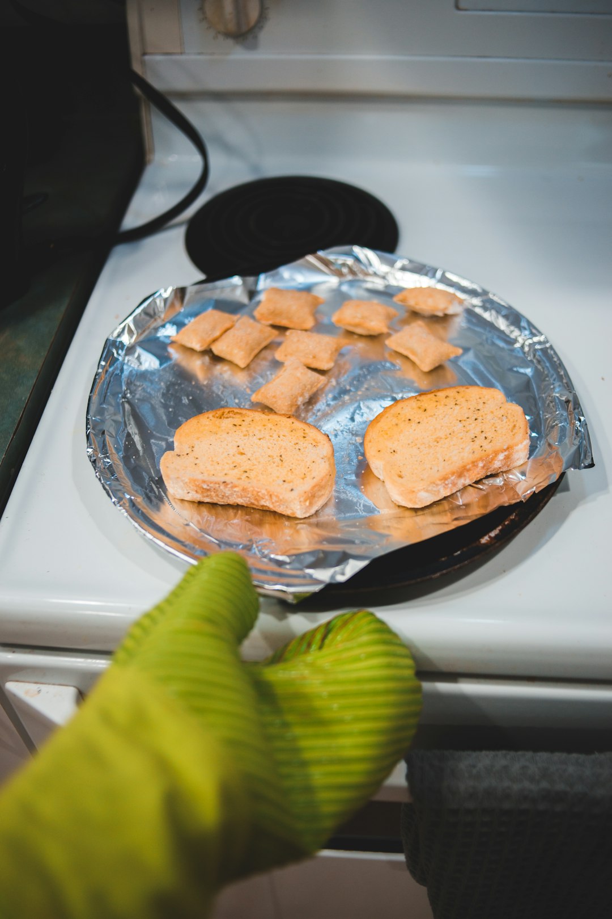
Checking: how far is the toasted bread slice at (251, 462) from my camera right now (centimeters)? About 49.1cm
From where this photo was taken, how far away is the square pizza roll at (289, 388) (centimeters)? About 53.5cm
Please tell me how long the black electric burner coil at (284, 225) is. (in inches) About 6.8in
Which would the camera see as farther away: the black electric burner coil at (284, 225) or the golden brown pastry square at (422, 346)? The black electric burner coil
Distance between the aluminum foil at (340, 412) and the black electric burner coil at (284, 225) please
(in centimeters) About 22.6cm
